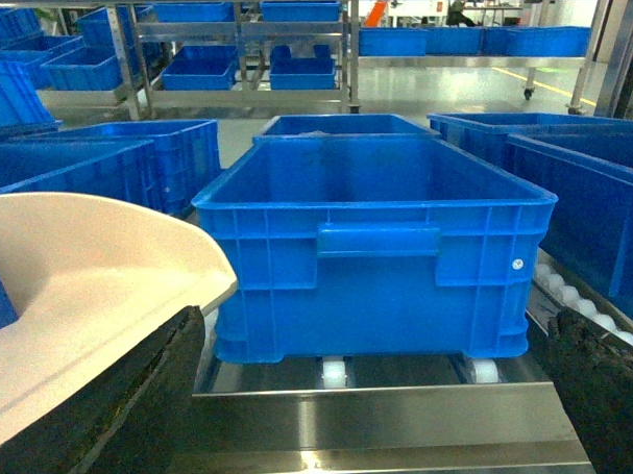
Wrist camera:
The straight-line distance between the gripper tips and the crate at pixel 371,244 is 0.245m.
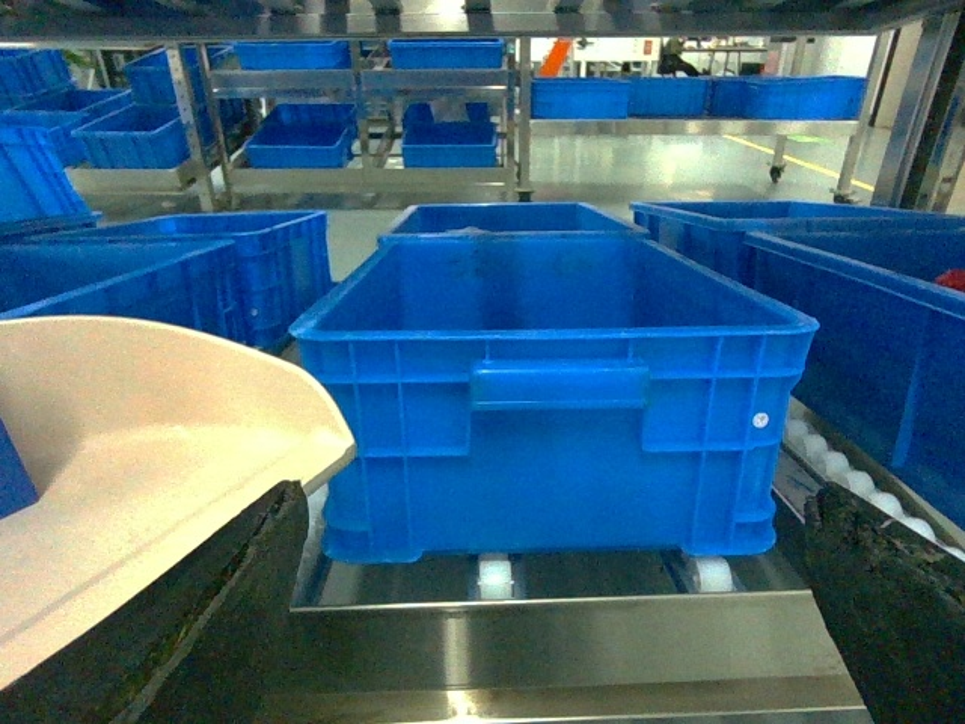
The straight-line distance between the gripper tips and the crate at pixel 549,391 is 0.245m.
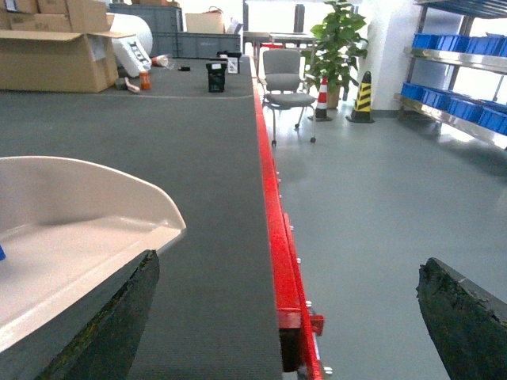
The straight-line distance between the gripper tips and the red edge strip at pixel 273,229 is 0.433m.
